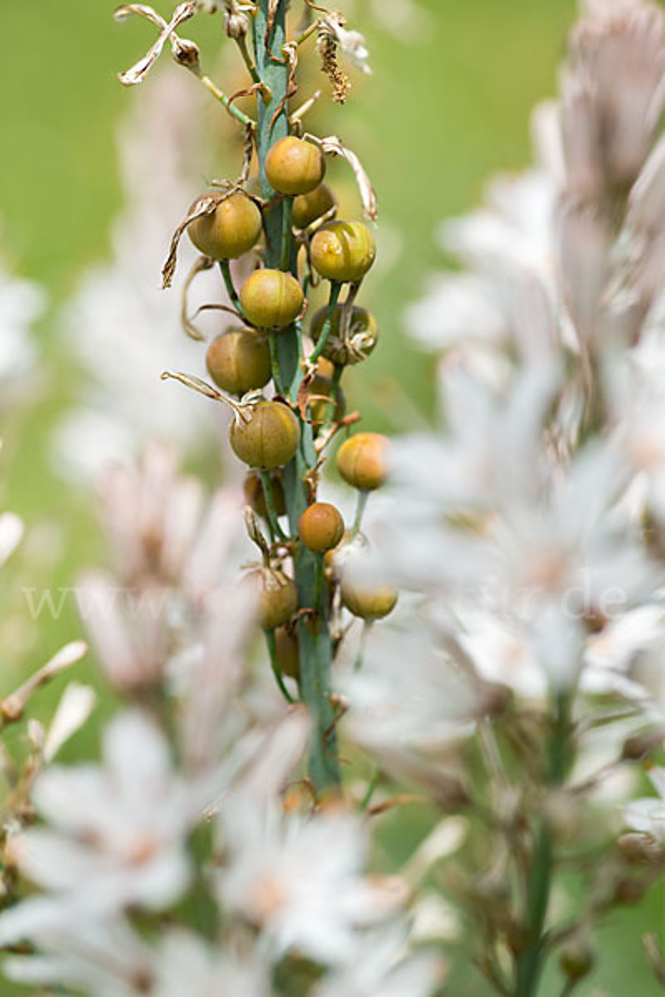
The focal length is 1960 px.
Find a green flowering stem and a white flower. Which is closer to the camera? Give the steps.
Green flowering stem: at (546, 854), depth ≈ 28.8 cm
White flower: at (301, 878), depth ≈ 25.2 cm
Depths: 25.2 < 28.8
Answer: white flower
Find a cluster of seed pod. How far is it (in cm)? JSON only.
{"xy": [318, 374], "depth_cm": 30.3}
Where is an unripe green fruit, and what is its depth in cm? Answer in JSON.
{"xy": [228, 228], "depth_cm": 27.4}
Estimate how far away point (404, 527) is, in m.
0.266
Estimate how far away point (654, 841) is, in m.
0.285
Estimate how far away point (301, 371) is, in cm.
29.2
